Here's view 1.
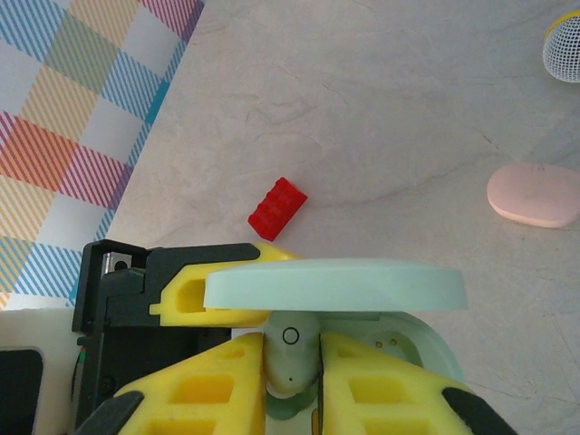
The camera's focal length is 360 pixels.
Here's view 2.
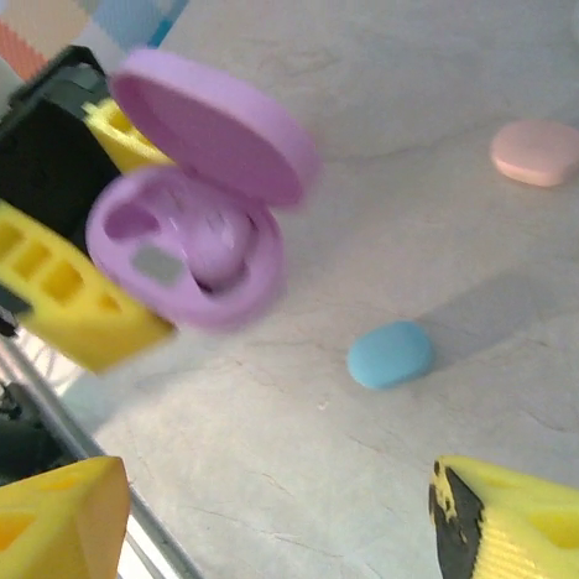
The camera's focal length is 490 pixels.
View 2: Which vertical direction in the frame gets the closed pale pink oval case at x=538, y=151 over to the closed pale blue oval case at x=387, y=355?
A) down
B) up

A

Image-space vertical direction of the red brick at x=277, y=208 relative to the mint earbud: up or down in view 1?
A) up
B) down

A

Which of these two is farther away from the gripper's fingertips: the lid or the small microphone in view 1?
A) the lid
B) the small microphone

B

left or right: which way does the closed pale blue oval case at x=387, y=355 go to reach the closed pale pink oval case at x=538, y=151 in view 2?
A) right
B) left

A

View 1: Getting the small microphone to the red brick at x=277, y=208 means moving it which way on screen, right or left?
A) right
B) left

B

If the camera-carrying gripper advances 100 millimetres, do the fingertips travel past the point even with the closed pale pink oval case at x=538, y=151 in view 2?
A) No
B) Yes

A

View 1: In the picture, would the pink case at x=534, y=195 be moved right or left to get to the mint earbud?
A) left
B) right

A

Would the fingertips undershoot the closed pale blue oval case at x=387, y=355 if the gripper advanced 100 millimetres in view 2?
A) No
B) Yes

B

